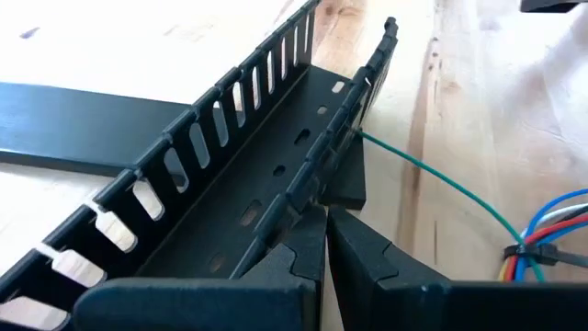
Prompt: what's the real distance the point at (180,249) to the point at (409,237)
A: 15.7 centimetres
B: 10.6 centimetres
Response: B

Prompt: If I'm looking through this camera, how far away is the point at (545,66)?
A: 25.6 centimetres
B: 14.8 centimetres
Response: A

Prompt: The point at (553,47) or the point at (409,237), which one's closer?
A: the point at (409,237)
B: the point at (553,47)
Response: A

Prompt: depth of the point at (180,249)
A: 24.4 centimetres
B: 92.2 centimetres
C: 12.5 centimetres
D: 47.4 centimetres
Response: C

